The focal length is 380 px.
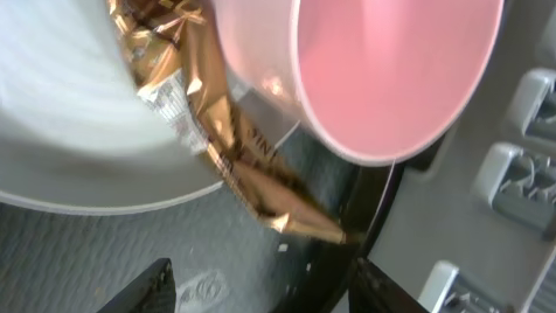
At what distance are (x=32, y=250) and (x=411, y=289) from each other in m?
0.198

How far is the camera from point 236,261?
21.4cm

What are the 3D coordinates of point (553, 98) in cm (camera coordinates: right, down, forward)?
(13.4, -2.8, 18.8)

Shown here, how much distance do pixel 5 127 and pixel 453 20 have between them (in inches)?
6.20

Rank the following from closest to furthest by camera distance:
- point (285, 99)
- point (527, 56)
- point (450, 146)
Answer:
point (285, 99)
point (527, 56)
point (450, 146)

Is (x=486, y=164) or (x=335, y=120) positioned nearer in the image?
(x=335, y=120)

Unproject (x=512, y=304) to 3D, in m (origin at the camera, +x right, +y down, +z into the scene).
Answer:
(0.112, 0.071, 0.187)

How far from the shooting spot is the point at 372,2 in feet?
0.453

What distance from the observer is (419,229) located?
8.93 inches

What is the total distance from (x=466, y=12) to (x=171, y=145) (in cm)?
12.4

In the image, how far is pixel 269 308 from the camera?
0.794 feet

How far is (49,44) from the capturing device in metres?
0.132

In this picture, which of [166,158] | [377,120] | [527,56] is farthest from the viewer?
[527,56]

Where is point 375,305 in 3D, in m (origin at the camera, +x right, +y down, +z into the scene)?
(0.019, 0.029, 0.076)

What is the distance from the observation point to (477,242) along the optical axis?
0.202 meters

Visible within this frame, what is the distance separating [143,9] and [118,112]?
0.163 feet

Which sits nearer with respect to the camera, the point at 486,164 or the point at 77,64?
the point at 77,64

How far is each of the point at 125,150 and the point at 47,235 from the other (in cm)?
4.9

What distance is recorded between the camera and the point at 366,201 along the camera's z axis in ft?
0.790

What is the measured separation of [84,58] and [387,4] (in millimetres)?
114

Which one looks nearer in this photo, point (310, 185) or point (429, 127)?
point (429, 127)

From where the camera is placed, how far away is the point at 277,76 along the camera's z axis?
9.5cm

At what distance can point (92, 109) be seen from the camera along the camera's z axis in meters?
0.147
